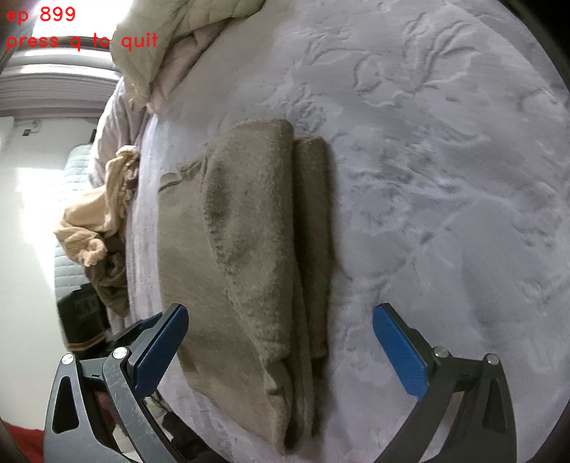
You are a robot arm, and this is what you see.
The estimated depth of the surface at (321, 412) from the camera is 14.0 centimetres.
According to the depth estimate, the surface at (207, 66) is 28.2 centimetres from the camera.
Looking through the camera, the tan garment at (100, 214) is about 62.0 centimetres away.
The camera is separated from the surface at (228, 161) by 16.8 centimetres.
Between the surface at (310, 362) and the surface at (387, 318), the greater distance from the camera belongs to the surface at (310, 362).
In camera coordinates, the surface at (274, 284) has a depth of 13.8 centimetres.
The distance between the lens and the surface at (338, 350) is 14.0 centimetres.
